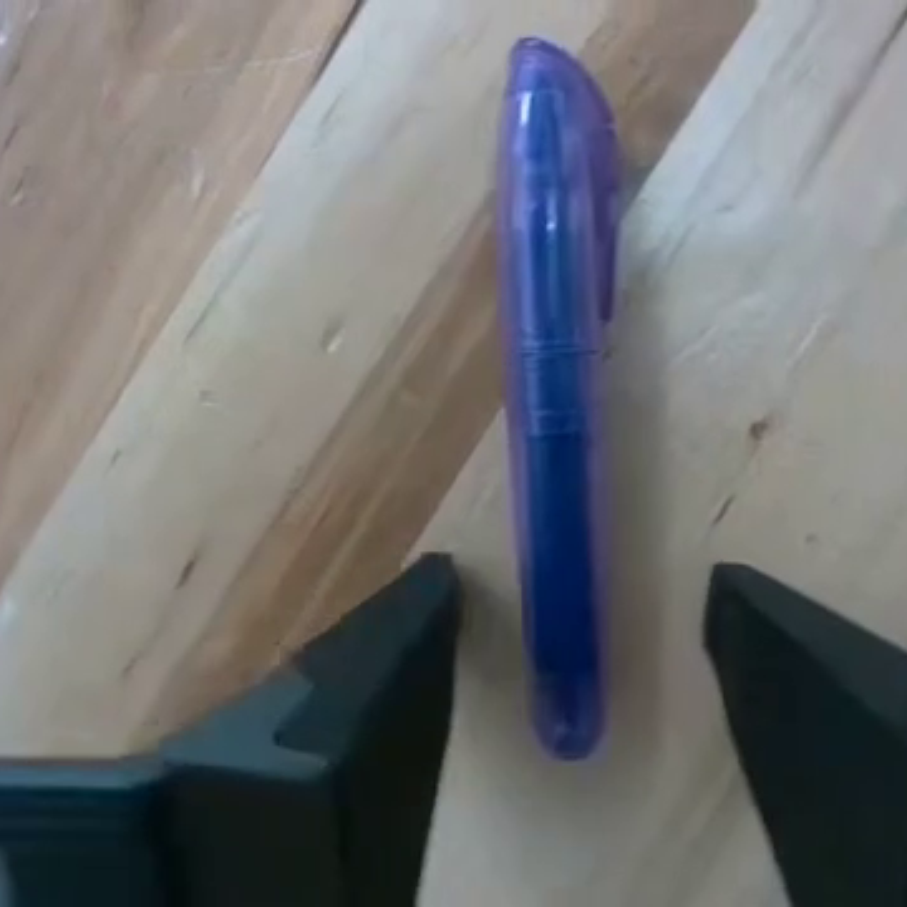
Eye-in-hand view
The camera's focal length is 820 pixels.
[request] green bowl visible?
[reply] no
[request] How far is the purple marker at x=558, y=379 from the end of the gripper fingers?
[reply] 4.1cm
